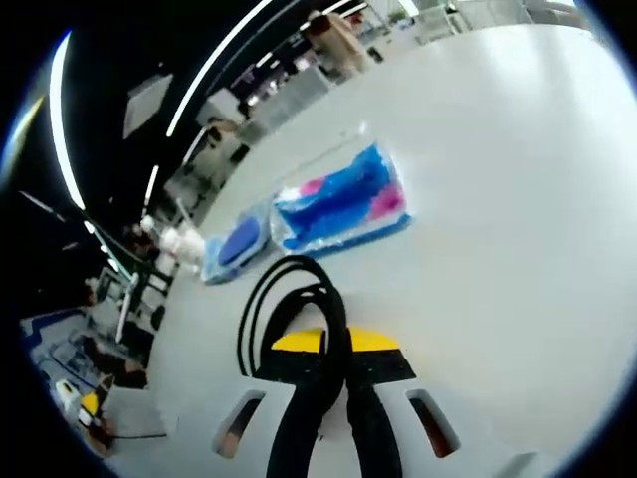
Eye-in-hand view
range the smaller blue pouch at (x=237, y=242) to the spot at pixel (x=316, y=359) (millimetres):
280
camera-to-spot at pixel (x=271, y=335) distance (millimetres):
153
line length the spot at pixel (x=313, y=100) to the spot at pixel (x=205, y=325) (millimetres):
984
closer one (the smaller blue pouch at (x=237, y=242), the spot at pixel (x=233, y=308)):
spot at pixel (x=233, y=308)
